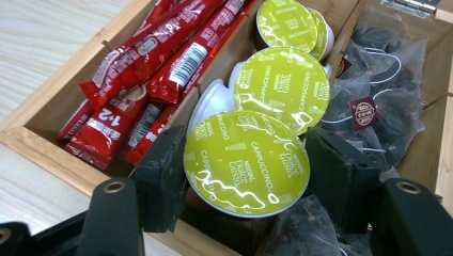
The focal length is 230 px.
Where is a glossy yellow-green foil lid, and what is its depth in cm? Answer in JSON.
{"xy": [247, 165], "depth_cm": 8.1}
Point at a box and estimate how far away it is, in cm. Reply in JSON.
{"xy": [30, 128], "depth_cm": 12.8}
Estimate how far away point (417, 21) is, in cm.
17.9
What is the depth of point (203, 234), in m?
0.105
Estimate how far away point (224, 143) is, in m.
0.087
